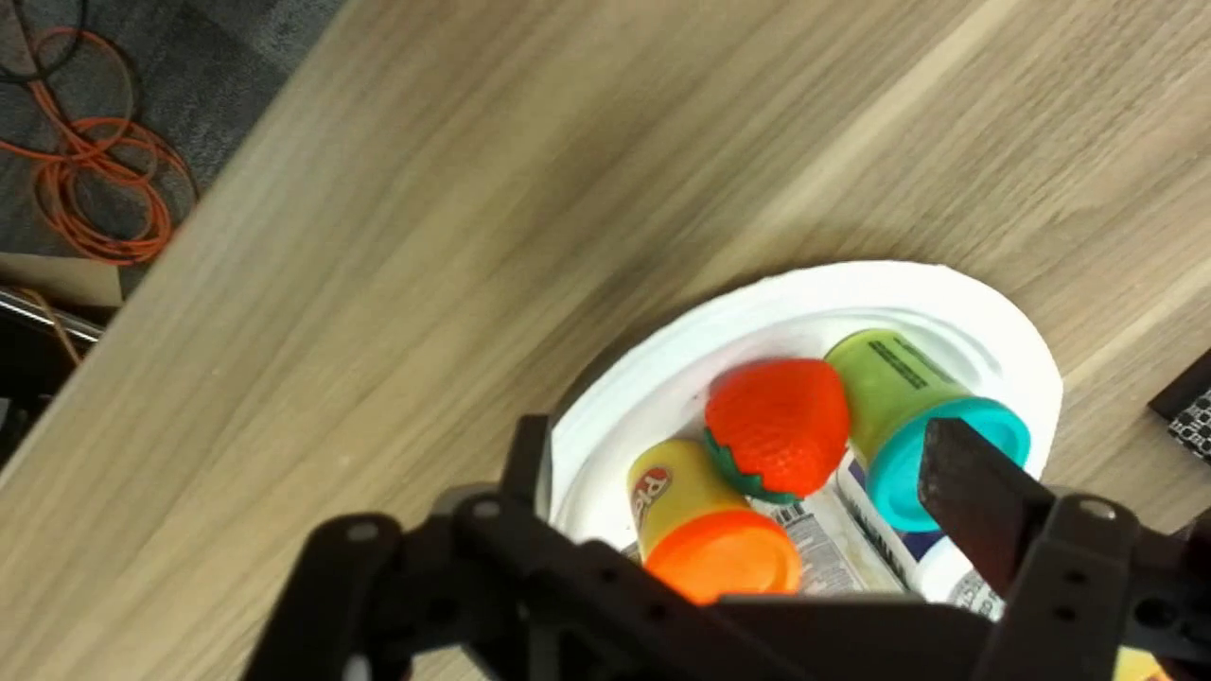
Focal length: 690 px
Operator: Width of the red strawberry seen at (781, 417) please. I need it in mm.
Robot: 46mm.
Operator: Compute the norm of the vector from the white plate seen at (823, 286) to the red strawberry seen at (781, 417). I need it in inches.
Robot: 1.7in.
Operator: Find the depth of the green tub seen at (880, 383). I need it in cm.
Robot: 22.2cm.
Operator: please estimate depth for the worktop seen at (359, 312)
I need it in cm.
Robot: 20.3cm.
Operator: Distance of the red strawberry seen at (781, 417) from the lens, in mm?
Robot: 222mm.
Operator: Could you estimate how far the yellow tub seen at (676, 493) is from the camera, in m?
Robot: 0.226m.
